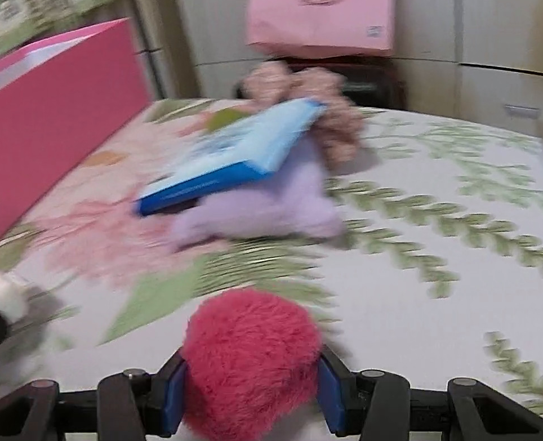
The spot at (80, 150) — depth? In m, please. I'd estimate 0.38 metres.
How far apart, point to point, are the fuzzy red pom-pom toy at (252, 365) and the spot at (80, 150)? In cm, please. My estimate is 33 centimetres.
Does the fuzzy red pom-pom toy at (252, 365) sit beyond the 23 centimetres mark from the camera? nope
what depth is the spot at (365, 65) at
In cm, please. Maybe 85 centimetres.
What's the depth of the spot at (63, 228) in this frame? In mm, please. I'd estimate 297 millimetres.
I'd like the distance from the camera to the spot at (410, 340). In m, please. It's 0.18 metres away.
